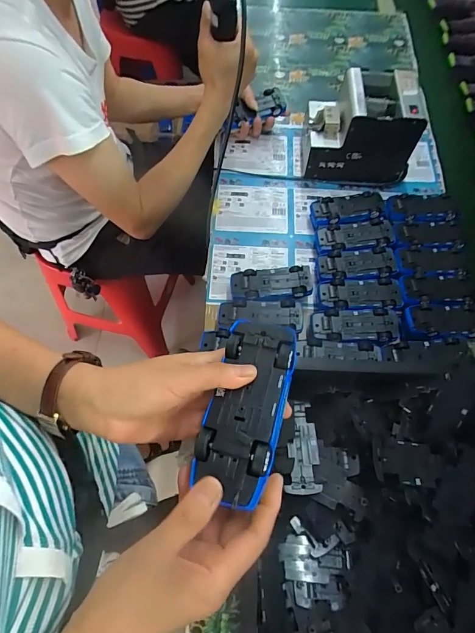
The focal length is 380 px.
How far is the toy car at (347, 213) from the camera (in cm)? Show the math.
Endpoints: (309, 215), (384, 202)
Real span ≈ 13.8 cm
Span in pixels = √((384 − 309)² + (215 − 202)²) = 76 px
Depth = focal length × real span ÷ span in pixels = 380 × 13.8 ÷ 76 = 69.0 cm
